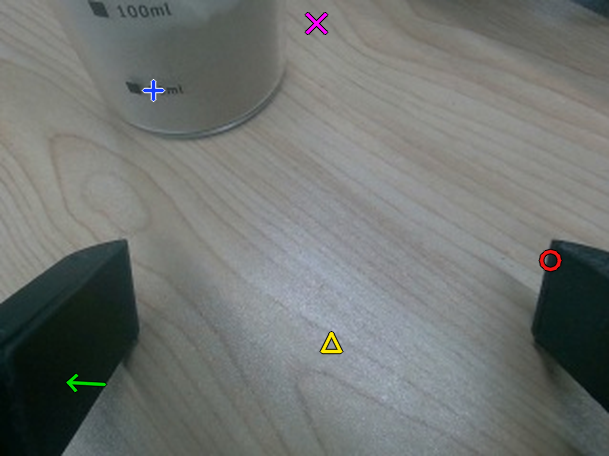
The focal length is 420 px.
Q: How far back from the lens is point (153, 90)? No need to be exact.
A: 10 cm
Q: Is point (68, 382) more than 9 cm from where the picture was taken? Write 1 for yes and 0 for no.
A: 0
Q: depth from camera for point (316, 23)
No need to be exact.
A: 14 cm
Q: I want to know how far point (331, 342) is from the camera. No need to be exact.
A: 9 cm
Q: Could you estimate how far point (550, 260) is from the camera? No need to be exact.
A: 8 cm
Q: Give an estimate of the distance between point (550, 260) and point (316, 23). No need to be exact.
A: 10 cm
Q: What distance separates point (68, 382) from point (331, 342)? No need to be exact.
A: 5 cm
